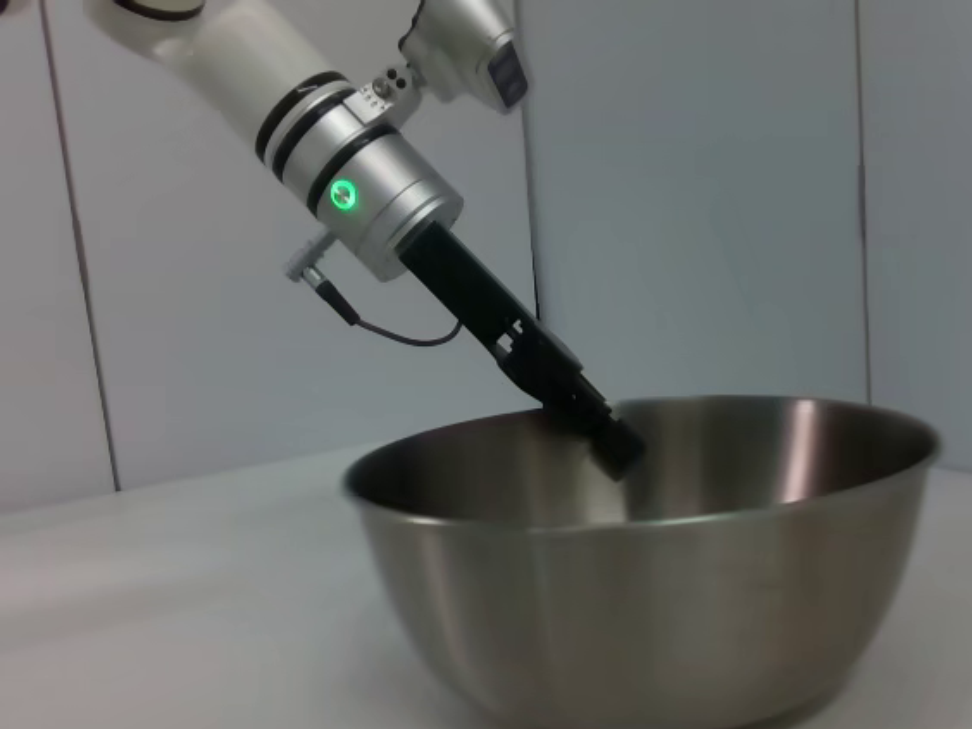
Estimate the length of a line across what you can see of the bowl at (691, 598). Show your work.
Actual size ~ 17.0 cm
Edge pixels: (391, 597), (908, 545)
Size in the image = sqrt((908 - 391)**2 + (597 - 545)**2) = 520 px
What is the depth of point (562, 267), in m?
0.972
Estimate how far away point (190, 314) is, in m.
0.829
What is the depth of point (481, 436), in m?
0.466
